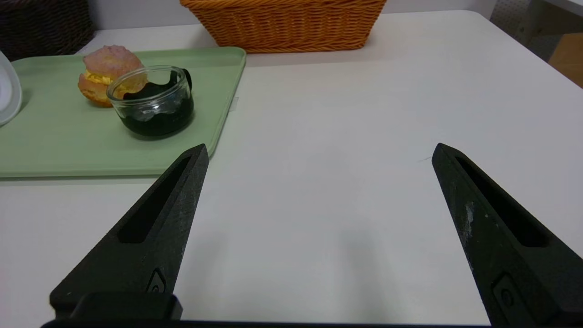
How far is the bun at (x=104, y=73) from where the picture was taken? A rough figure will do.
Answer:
It's 34 centimeters away.
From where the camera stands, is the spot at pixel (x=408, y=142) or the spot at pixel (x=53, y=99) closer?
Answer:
That would be the spot at pixel (x=408, y=142).
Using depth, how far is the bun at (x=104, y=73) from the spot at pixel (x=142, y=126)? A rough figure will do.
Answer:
It comes to 11 centimeters.
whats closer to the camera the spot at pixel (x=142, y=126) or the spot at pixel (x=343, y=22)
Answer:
That's the spot at pixel (x=142, y=126).
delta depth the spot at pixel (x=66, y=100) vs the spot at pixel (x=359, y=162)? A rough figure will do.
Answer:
My estimate is 12 centimeters.
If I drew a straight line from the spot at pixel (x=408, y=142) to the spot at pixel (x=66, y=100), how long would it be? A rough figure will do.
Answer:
42 centimeters or so.
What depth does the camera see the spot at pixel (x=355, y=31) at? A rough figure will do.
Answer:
Somewhere near 42 centimeters.
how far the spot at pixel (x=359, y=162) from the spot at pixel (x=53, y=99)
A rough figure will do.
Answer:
My estimate is 40 centimeters.
